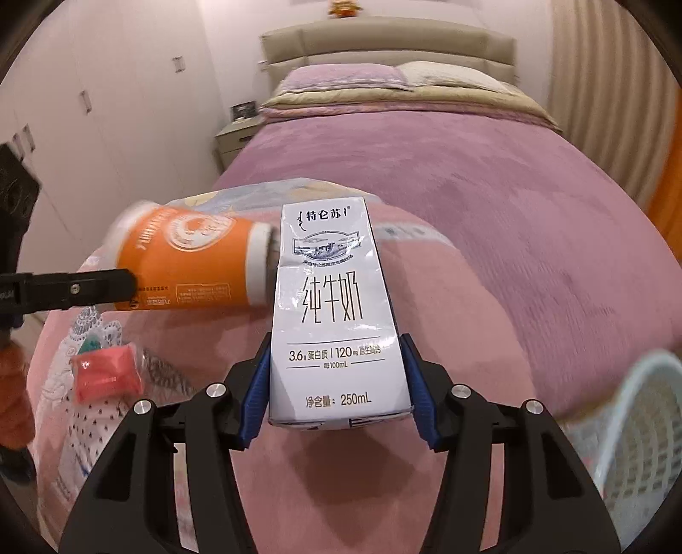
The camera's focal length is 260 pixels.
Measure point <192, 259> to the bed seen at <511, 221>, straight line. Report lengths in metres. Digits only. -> 0.587
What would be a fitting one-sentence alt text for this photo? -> A white milk carton sits between the jaws of a black gripper in a bedroom, with an orange cup beside it.
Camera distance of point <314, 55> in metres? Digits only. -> 1.307
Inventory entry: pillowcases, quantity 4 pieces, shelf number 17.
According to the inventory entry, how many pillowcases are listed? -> The entry lists 4 pieces.
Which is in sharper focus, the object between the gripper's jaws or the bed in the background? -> The object between the jaws
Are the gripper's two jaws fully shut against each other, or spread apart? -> Spread apart, with an object between them
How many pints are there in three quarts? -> Six pints
